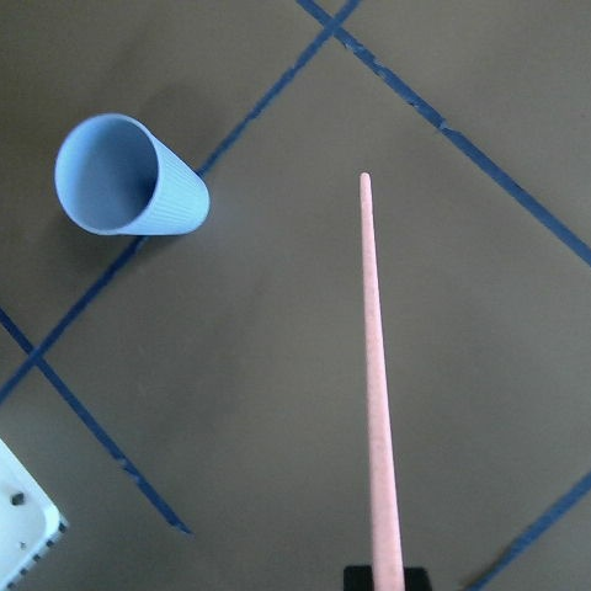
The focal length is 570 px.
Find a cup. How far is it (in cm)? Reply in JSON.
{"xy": [121, 184], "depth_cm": 46.7}
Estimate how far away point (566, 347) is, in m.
0.431
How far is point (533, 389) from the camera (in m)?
0.435
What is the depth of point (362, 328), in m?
0.464
